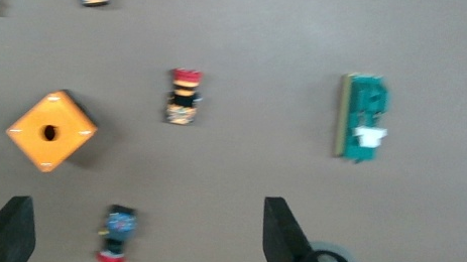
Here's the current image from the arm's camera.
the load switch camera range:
54 cm
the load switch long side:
12 cm
